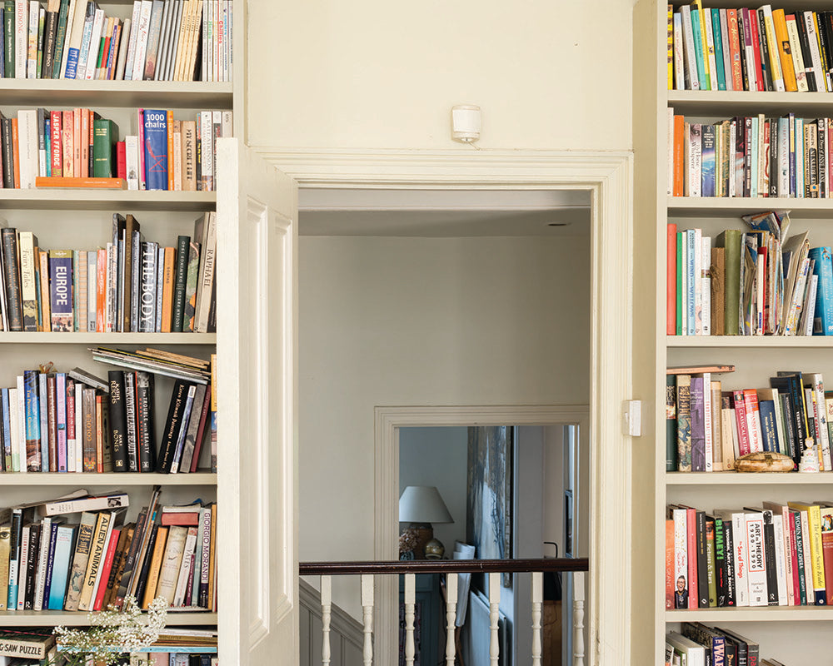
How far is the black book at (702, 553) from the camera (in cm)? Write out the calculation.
Edge pixels: (700, 511), (703, 607)
Actual size ≈ 26.3 cm
Size in pixels = √((703 − 700)² + (607 − 511)²) = 96 px
Focal length ≈ 770 px
Depth = focal length × actual size ÷ size in pixels = 770 × 26.3 ÷ 96 = 210.9 cm
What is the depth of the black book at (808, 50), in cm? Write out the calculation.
Edge pixels: (804, 11), (818, 91)
Actual size ≈ 22.3 cm
Size in pixels = √((818 − 804)² + (91 − 11)²) = 81 px
Depth = focal length × actual size ÷ size in pixels = 770 × 22.3 ÷ 81 = 212.0 cm
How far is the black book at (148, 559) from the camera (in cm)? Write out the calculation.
Edge pixels: (154, 521), (138, 605)
Actual size ≈ 23.0 cm
Size in pixels = √((154 − 138)² + (605 − 521)²) = 86 px
Depth = focal length × actual size ÷ size in pixels = 770 × 23.0 ÷ 86 = 205.9 cm
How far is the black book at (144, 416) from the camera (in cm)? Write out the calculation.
Edge pixels: (144, 372), (147, 472)
Actual size ≈ 27.3 cm
Size in pixels = √((147 − 144)² + (472 − 372)²) = 100 px
Depth = focal length × actual size ÷ size in pixels = 770 × 27.3 ÷ 100 = 210.2 cm
